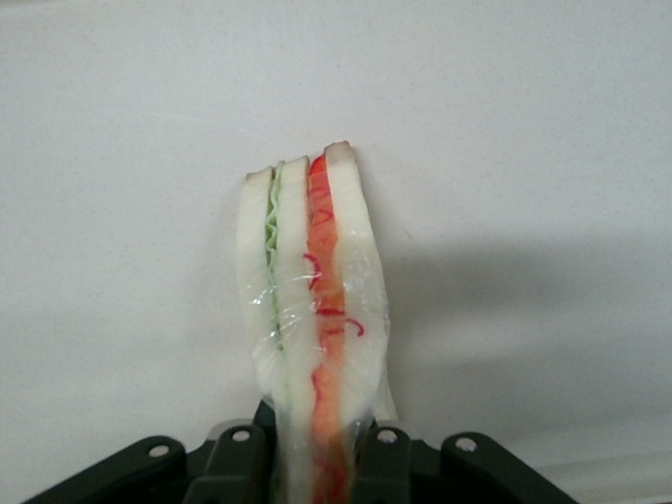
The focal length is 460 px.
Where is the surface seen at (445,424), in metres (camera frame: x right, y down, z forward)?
(0.051, 0.081, 0.212)

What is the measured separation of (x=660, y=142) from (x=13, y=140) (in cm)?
27.9

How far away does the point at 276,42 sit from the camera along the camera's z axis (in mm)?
193

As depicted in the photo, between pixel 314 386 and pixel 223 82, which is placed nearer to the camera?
pixel 314 386

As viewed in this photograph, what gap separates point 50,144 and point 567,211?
0.227 metres

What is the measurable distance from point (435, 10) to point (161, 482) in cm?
19.2

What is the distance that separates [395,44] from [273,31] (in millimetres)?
51

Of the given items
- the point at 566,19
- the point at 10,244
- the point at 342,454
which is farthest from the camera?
the point at 10,244

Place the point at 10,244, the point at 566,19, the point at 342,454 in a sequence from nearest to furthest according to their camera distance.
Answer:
the point at 342,454 → the point at 566,19 → the point at 10,244

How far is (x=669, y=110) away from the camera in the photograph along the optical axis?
0.188m

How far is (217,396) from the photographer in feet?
0.710

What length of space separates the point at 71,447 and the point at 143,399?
4.4 centimetres

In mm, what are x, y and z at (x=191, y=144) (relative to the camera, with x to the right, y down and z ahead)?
(-62, -46, 201)

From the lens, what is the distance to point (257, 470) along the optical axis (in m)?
0.111

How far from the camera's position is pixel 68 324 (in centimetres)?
21.5

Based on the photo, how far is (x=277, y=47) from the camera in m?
0.193

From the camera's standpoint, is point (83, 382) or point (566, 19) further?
point (83, 382)

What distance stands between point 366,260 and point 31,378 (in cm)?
17.8

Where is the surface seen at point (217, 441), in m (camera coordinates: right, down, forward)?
(-0.030, 0.048, 0.116)

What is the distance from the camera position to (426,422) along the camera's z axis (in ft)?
0.698

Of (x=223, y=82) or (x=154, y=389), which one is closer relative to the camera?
(x=223, y=82)

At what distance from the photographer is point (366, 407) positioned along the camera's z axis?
13.0 centimetres

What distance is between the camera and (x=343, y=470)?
0.397 feet
